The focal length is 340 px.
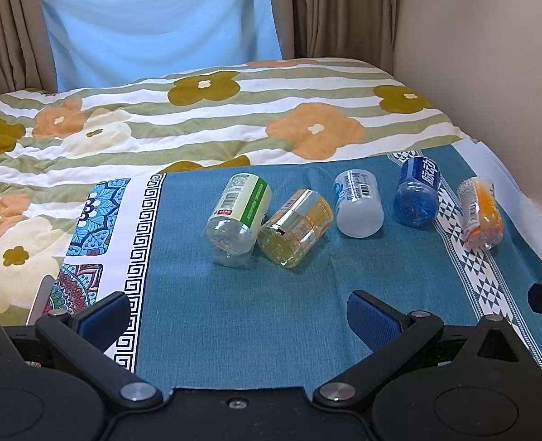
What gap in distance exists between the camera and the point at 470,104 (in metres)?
1.008

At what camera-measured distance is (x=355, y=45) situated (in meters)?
1.453

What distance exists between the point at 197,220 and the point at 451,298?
34.9cm

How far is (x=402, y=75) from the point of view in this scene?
4.576ft

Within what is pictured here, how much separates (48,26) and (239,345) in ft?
5.562

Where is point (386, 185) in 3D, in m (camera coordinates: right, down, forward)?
(0.182, -0.054, 0.507)

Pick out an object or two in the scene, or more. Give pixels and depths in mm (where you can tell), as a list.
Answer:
- flowered quilt (200, 116): 1015 mm
- wall (517, 39)
- teal cloth (245, 311): 362 mm

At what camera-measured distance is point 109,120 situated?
1023mm

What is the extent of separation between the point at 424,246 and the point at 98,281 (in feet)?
1.399

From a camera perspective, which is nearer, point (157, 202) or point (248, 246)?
point (248, 246)

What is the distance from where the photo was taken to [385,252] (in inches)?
16.19

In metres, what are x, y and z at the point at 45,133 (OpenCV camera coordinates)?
(-0.830, -0.328, 1.022)

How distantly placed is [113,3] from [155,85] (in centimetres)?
56.2

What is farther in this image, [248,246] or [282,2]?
[282,2]

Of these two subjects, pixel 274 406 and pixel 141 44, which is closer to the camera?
pixel 274 406

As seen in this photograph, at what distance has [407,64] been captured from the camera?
1.318 meters

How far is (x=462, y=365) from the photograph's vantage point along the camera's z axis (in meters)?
0.066

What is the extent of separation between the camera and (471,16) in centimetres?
84.4
